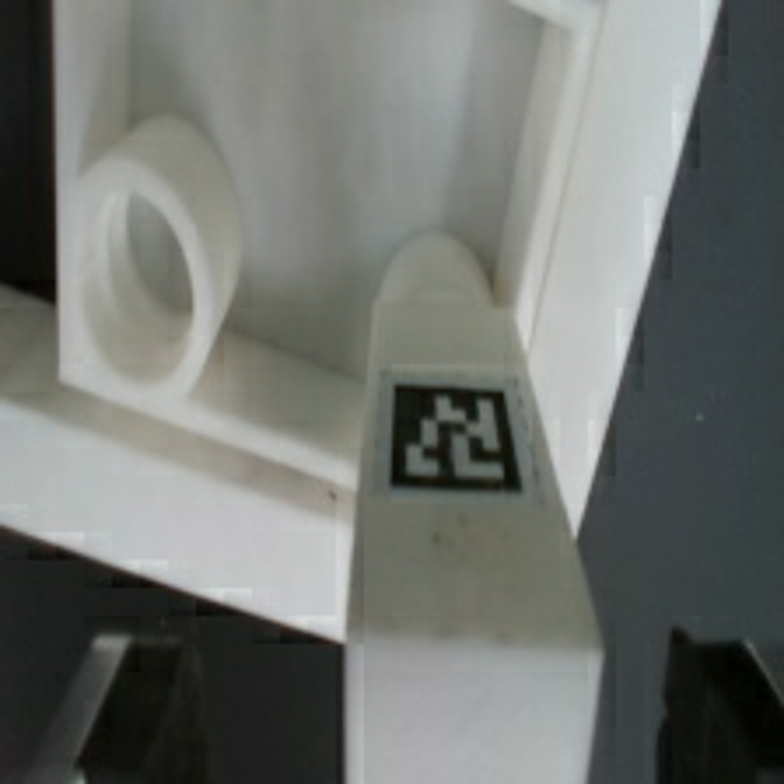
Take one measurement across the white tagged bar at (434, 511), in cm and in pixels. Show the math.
Actual span ≈ 3.2 cm
Endpoints: (358, 511), (565, 511)
Apparent span = 565 − 358 = 207 px
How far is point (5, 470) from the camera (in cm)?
13.1
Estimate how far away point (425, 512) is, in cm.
8.4
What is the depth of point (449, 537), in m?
0.081
